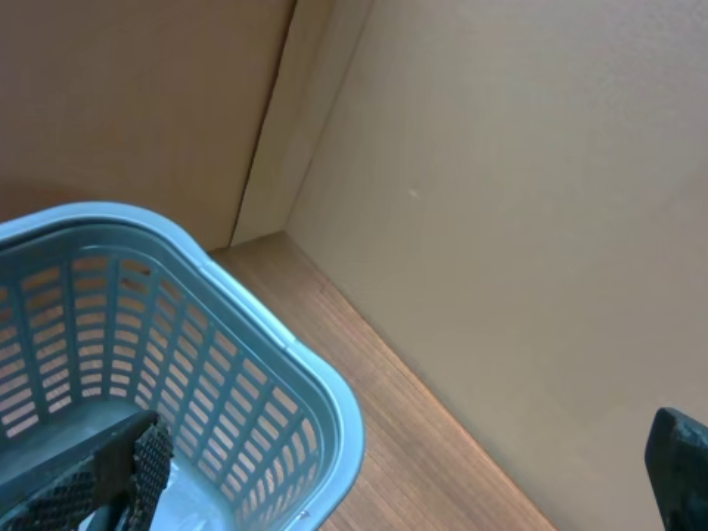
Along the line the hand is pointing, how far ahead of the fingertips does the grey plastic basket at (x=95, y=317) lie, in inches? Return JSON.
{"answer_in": 11.8}
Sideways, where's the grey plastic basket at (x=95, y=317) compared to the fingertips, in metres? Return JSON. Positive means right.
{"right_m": -0.289}
